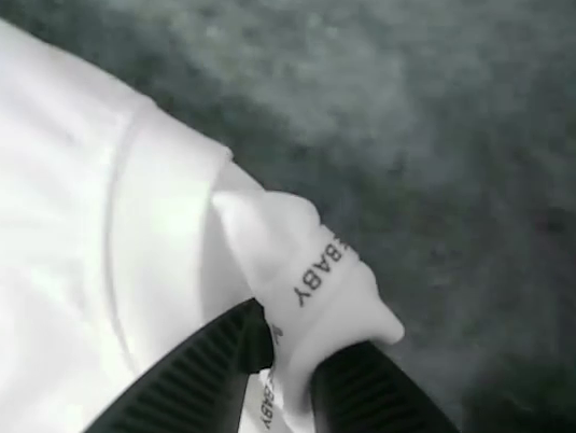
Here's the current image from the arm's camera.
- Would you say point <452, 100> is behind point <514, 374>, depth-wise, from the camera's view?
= No
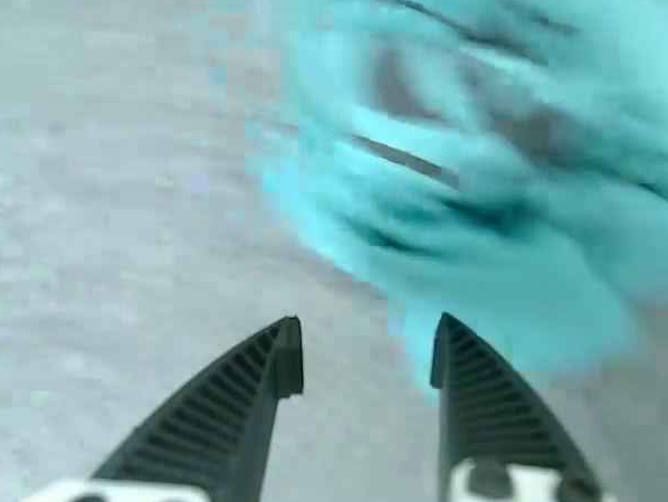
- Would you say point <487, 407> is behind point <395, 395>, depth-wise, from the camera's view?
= No
